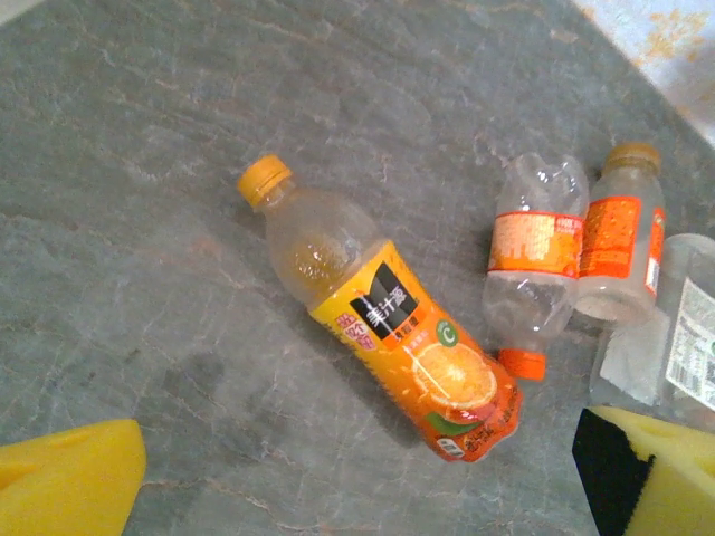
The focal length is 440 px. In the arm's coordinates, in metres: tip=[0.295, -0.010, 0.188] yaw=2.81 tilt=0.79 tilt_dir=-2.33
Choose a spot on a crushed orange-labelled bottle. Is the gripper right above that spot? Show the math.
Crushed orange-labelled bottle: at (535, 269)
Going straight down, the gripper lands at: (243, 402)
Error right in the image ≈ 0.175 m
Error up in the image ≈ 0.081 m
Image right, in the arm's axes = (cos(yaw), sin(yaw)) = (cos(2.81), sin(2.81)) = (-0.946, 0.326)
Image up, in the arm's axes = (-sin(yaw), cos(yaw)) = (-0.326, -0.946)
Move = error right × image right + error up × image up = 0.175 × (-0.946, 0.326) + 0.081 × (-0.326, -0.946) = (-0.192, -0.020) m
Target = tip + move = (0.295, -0.010) + (-0.192, -0.020) = (0.103, -0.030) m
Length of the move = √((-0.192)² + (-0.020)²) = 0.193 m
Lined up (within 0.02 m)? 0.193 ≥ 0.02, so no
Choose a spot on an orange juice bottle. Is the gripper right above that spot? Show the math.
Orange juice bottle: at (380, 336)
Going straight down, the gripper lands at: (243, 402)
Error right in the image ≈ 0.062 m
Error up in the image ≈ 0.034 m
Image right, in the arm's axes = (cos(yaw), sin(yaw)) = (cos(2.81), sin(2.81)) = (-0.946, 0.326)
Image up, in the arm's axes = (-sin(yaw), cos(yaw)) = (-0.326, -0.946)
Move = error right × image right + error up × image up = 0.062 × (-0.946, 0.326) + 0.034 × (-0.326, -0.946) = (-0.070, -0.012) m
Target = tip + move = (0.295, -0.010) + (-0.070, -0.012) = (0.225, -0.022) m
Length of the move = √((-0.070)² + (-0.012)²) = 0.071 m
Lined up (within 0.02 m)? 0.071 ≥ 0.02, so no
